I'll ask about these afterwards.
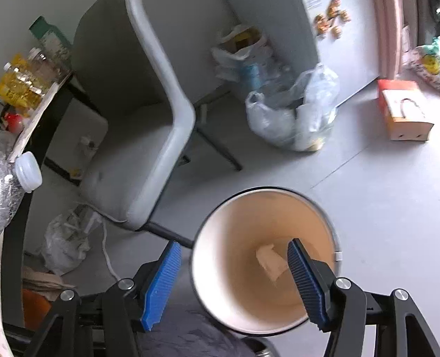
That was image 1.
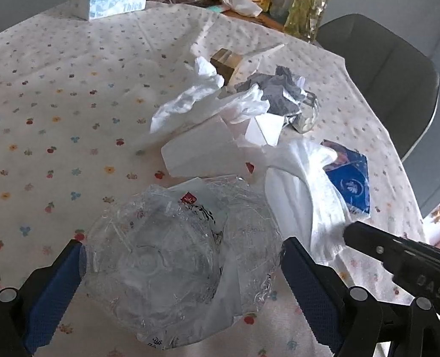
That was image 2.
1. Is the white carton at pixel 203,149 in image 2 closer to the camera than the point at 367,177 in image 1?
Yep
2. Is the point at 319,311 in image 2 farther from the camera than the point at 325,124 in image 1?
Nope
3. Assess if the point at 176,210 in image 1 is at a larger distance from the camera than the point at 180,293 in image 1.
Yep
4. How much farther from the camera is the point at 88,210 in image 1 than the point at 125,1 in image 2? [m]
0.892 meters
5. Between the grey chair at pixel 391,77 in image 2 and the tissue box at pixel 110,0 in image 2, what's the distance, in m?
0.804 meters
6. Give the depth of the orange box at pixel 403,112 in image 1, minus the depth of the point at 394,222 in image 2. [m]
0.331 meters
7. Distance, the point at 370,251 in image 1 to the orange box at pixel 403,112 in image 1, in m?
0.540 meters
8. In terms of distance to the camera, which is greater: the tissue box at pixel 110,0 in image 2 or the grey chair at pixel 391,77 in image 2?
The grey chair
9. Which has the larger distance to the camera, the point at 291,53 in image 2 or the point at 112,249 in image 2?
The point at 291,53 in image 2
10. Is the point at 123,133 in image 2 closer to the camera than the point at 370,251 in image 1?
Yep
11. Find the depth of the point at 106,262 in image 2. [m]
0.098 meters
